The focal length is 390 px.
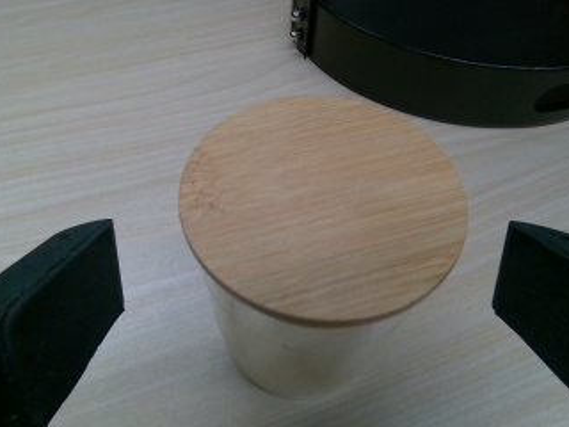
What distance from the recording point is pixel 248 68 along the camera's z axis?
26.9 cm

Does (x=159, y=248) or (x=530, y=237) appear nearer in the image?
(x=530, y=237)

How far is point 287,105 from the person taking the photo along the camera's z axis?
0.116 metres

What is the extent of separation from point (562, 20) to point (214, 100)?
0.935ft

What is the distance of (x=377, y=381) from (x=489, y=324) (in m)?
0.056

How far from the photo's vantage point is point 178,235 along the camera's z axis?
0.187 meters

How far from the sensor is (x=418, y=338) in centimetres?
16.1

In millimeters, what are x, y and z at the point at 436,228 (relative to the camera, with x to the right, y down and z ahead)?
(35, 3, 90)

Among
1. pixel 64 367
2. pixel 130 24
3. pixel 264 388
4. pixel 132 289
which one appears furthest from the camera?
pixel 130 24

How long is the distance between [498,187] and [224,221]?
0.579 feet

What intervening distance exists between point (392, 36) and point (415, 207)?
24.5cm

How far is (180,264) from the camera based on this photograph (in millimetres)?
178

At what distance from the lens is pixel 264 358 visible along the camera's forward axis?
0.360 ft

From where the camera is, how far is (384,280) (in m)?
0.080

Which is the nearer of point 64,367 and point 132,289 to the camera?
point 64,367

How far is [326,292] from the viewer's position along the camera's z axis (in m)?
0.078

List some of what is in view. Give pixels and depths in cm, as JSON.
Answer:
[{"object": "jar", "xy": [313, 267], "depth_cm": 8.2}]

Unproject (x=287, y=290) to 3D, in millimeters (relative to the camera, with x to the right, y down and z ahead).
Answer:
(0, 16, 79)
